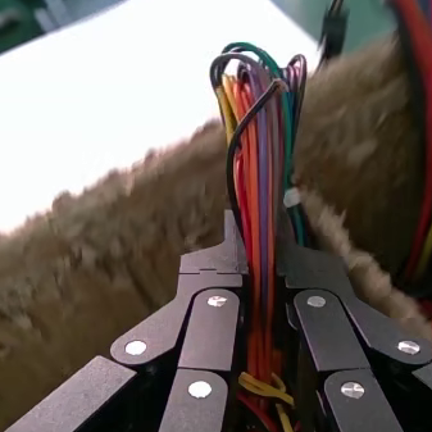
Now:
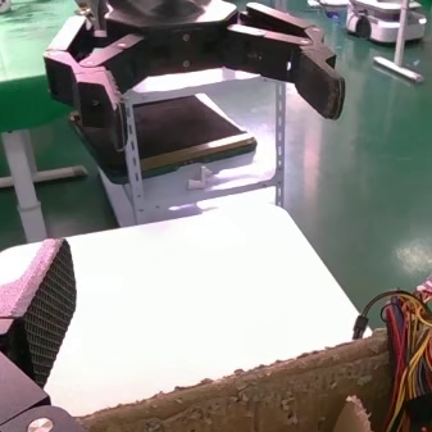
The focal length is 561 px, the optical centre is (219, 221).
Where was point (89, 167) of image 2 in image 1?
[16, 7]
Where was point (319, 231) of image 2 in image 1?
[297, 14]
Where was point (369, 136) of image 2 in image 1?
out of view
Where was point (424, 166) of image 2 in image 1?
out of view
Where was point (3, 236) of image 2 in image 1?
out of view
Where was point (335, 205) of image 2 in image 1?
out of view
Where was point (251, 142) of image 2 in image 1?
out of view
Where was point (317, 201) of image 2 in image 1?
out of view
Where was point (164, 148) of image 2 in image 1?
out of view
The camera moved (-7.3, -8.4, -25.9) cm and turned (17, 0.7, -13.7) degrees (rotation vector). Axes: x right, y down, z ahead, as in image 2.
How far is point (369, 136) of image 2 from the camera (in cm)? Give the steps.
In image 1: out of view, so can't triangulate
Estimated depth ≈ 291.2 cm
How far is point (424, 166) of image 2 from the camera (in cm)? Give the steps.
In image 1: out of view, so can't triangulate
Estimated depth ≈ 262.9 cm
